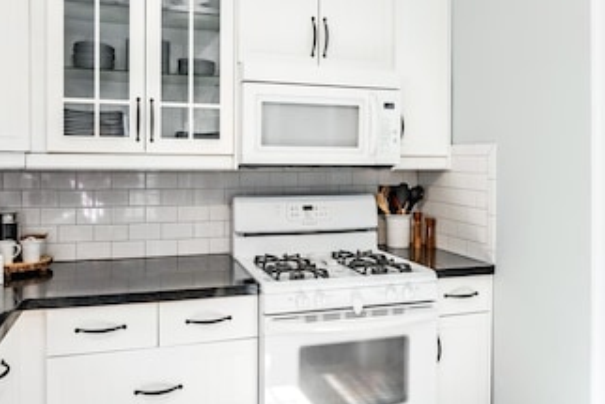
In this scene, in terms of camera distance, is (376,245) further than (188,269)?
Yes

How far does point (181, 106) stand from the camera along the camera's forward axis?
239cm

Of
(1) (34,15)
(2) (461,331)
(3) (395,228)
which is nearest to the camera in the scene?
(1) (34,15)

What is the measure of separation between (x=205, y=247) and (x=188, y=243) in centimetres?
8

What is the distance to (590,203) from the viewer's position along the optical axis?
1997 mm

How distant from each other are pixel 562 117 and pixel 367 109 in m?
0.79

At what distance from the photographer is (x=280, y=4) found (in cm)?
249

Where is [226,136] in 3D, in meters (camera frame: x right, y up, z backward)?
(-0.33, 0.28, -2.46)

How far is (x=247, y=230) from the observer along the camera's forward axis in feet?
8.87

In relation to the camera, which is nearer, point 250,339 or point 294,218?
point 250,339

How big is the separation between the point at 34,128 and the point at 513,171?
6.31ft

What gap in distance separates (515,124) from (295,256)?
43.3 inches

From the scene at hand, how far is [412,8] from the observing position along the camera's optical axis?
2.71m

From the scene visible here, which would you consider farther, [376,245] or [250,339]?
[376,245]

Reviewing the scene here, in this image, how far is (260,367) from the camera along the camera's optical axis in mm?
2205

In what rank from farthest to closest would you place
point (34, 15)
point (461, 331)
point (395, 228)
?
point (395, 228), point (461, 331), point (34, 15)

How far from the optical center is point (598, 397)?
78.6 inches

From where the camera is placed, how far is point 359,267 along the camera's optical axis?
2.42 meters

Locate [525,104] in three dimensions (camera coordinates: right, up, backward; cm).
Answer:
(89, 40, -232)

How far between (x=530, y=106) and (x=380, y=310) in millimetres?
1005

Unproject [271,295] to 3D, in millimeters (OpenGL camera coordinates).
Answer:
(-115, -344, -2152)

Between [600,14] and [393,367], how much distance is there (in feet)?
4.88

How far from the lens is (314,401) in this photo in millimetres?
2218
